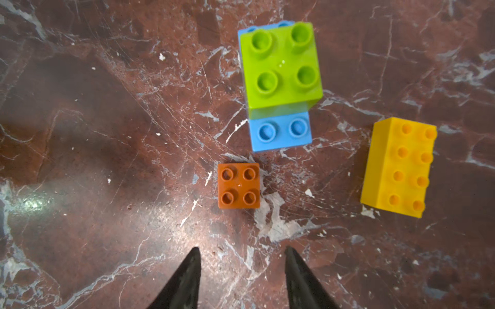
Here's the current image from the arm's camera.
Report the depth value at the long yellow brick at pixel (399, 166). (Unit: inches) 4.9 inches
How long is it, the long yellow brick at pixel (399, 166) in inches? 2.5 inches
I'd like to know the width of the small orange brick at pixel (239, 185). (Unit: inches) 1.3 inches
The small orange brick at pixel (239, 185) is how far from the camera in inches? 5.1 inches
